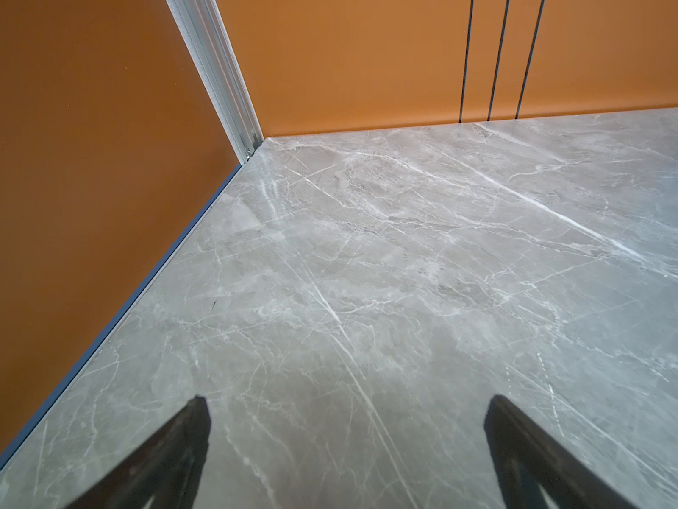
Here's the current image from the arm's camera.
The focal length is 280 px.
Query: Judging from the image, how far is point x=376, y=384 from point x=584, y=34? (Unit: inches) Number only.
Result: 16.5
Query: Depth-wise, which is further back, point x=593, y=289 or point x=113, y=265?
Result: point x=113, y=265
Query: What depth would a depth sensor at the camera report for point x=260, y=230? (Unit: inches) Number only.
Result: 11.6
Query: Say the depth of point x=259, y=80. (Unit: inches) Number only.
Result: 17.1
